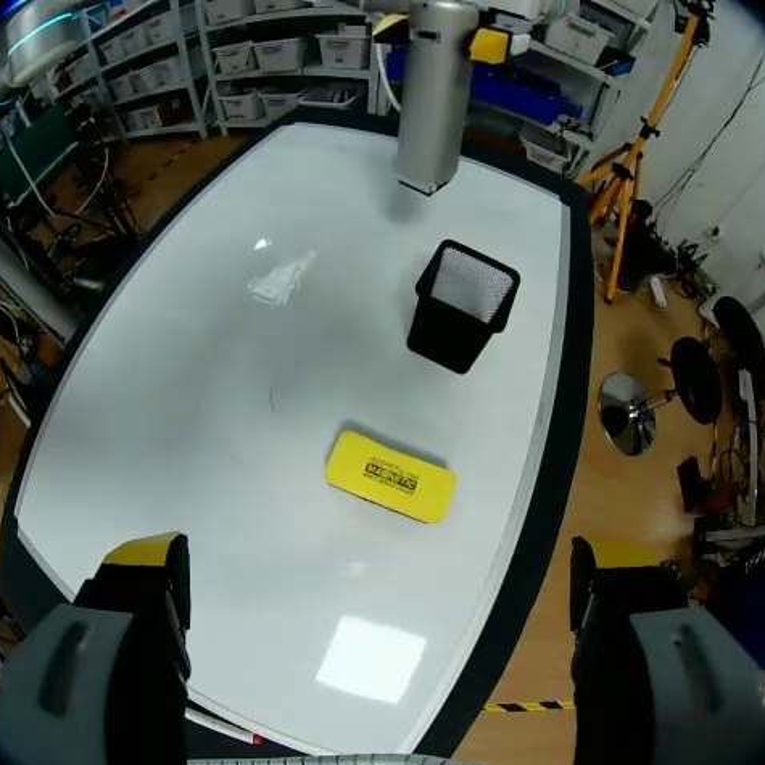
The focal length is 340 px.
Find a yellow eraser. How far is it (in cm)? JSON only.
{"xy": [377, 474], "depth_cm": 28.1}
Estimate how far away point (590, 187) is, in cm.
144.5
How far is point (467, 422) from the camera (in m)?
0.329
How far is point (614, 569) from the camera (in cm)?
6.1
